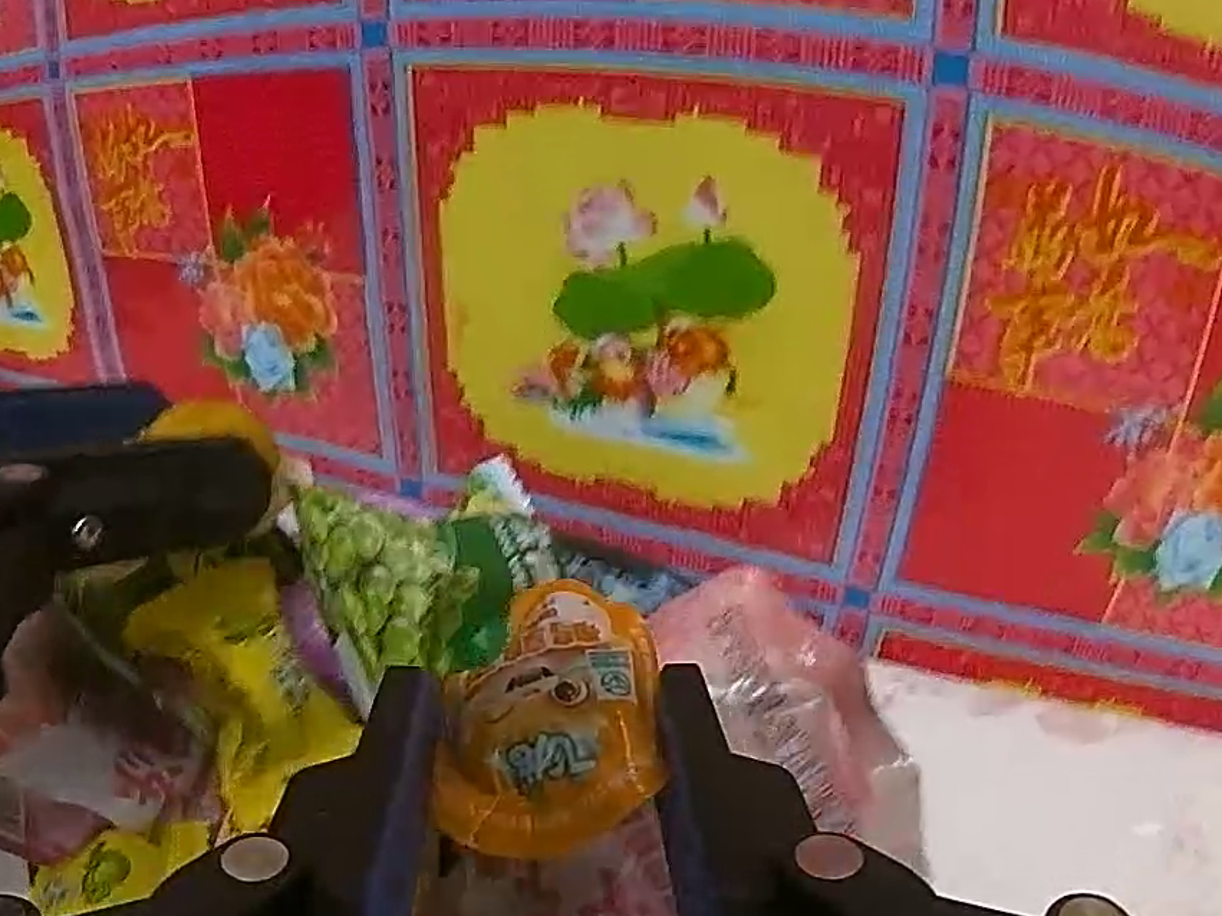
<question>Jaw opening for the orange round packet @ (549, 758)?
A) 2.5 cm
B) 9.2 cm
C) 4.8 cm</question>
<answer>A</answer>
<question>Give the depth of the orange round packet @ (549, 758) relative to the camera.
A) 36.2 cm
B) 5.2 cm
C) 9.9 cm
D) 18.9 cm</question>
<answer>C</answer>
